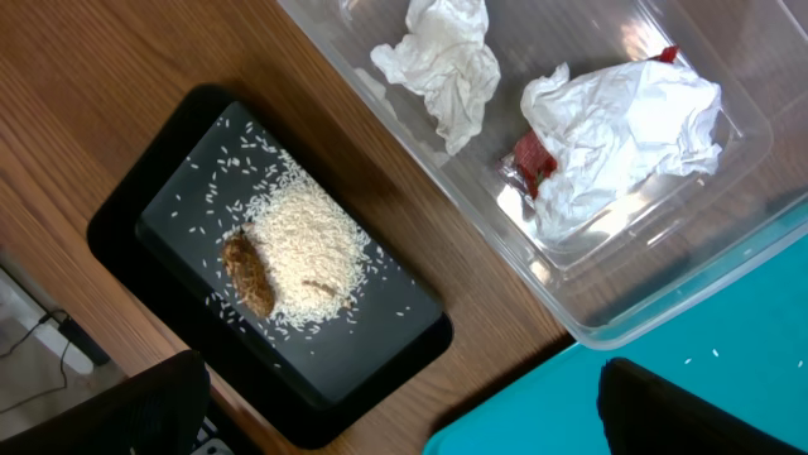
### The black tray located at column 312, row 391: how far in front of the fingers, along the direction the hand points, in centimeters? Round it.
About 21 centimeters

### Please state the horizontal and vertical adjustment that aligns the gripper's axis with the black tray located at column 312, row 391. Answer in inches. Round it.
Left: 3 inches, down: 9 inches

